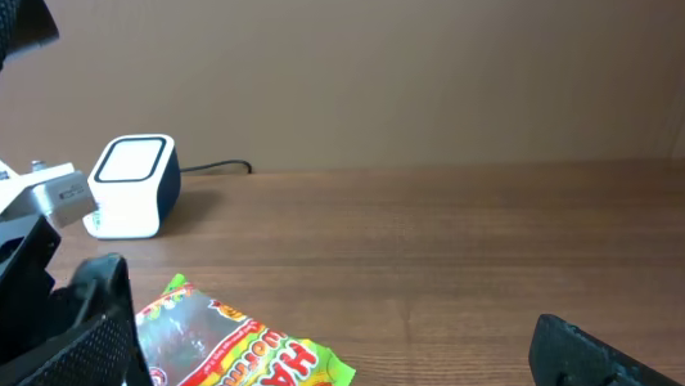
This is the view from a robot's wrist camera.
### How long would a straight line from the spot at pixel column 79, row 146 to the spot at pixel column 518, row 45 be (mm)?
approx 649 mm

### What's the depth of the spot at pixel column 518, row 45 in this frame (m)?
About 0.561 m from the camera.

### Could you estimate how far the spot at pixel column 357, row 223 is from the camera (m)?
Approximately 0.497 m.

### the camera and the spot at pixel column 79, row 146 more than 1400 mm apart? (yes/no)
no

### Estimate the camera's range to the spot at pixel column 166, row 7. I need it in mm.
525 mm.

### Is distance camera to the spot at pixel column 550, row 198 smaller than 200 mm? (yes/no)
no

